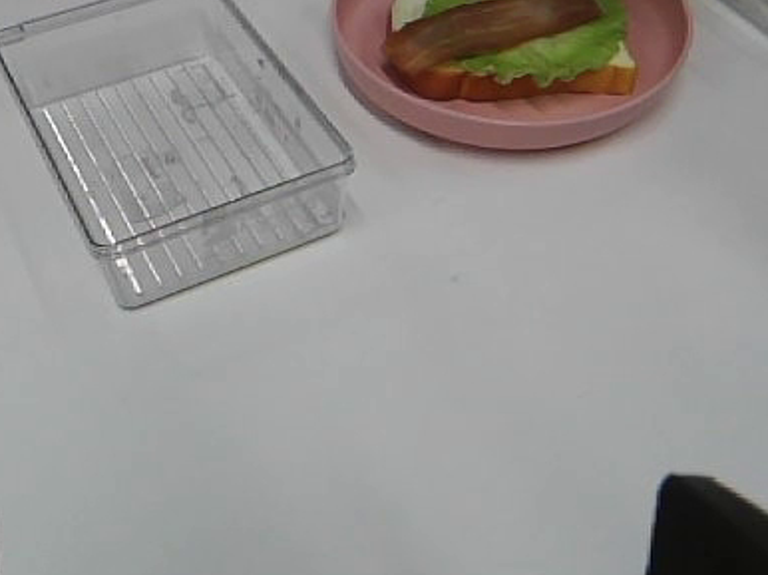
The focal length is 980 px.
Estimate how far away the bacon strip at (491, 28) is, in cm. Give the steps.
Physical span ≈ 3.1 cm
Endpoints: (484, 1), (498, 51)
Span in pixels = sqrt((498 - 484)^2 + (51 - 1)^2) = 52 px
Distance = focal length * physical span / span in pixels = 980 * 3.1 / 52 = 58.4 cm
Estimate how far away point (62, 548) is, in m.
0.391
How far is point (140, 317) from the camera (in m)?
0.469
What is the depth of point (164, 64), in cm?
59.8
